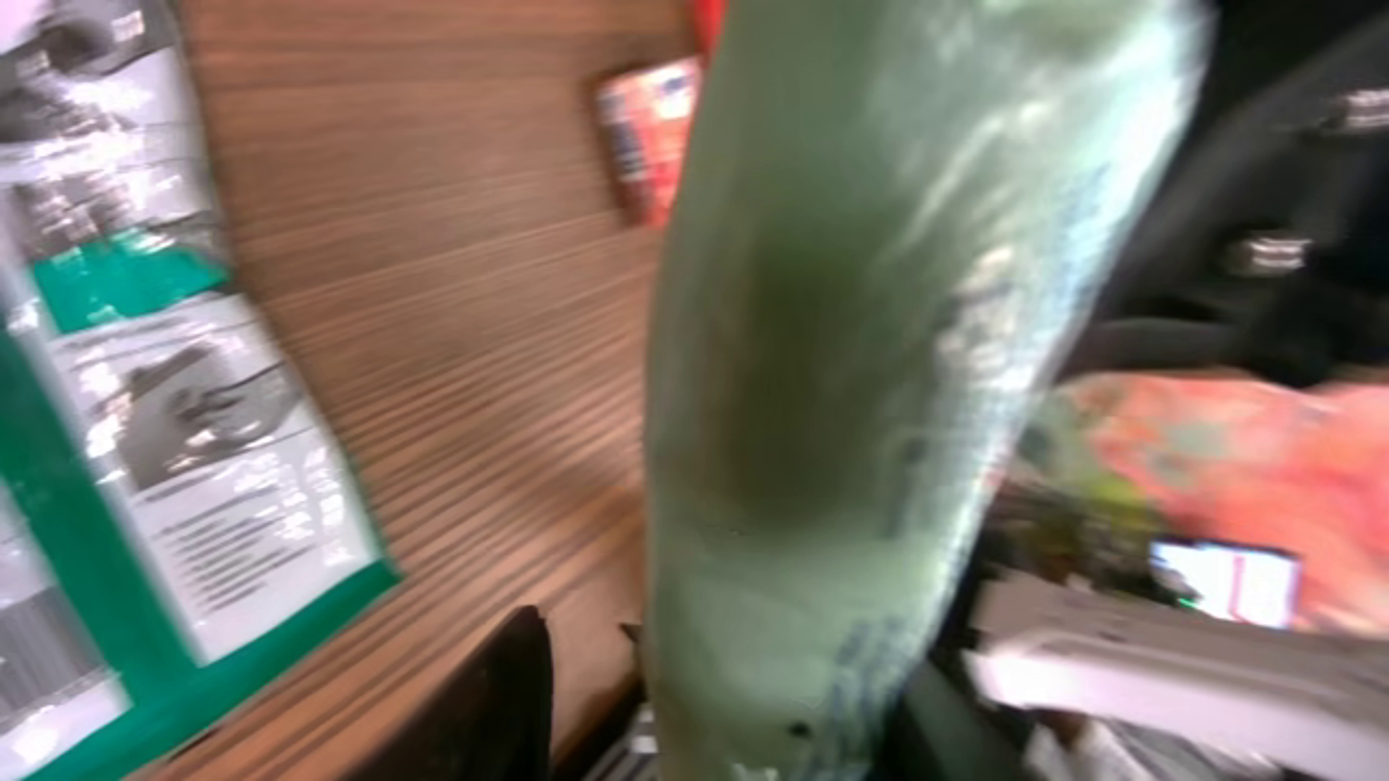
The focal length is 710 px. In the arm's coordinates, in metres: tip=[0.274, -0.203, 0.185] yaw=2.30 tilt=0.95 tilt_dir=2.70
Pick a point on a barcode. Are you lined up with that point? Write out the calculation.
Barcode: pixel (51, 660)
Where the gripper would land, going straight down: (201, 450)
Offset right in the picture: about -0.038 m
Offset up in the picture: about -0.051 m
Picture right, in the arm's axes = (cos(yaw), sin(yaw)) = (cos(2.30), sin(2.30)) = (-0.666, 0.746)
Picture up, in the arm's axes = (-sin(yaw), cos(yaw)) = (-0.746, -0.666)
Move = offset right * picture right + offset up * picture up = -0.038 * (-0.666, 0.746) + (-0.051) * (-0.746, -0.666) = (0.063, 0.006) m
Target = tip + move = (0.274, -0.203) + (0.063, 0.006) = (0.337, -0.197) m
Length of the move = sqrt(0.063^2 + 0.006^2) = 0.063 m
Lined up (within 0.02 m)? 0.063 >= 0.02, so no
